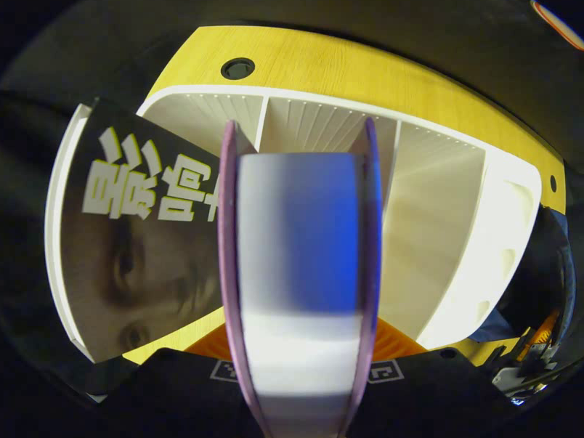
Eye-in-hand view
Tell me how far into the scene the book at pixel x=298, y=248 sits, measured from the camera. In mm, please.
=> 67
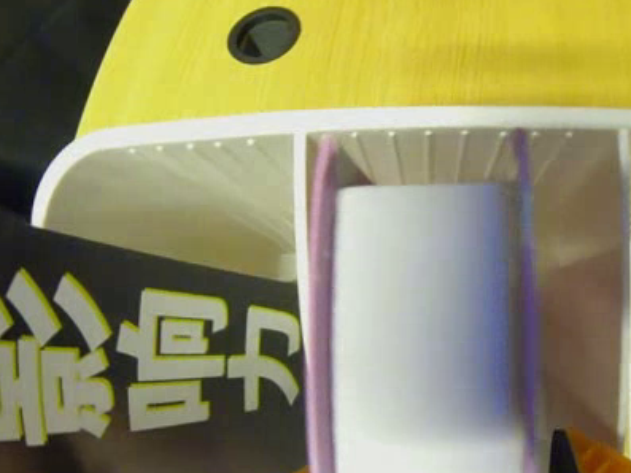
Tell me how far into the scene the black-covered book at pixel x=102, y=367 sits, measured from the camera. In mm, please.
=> 123
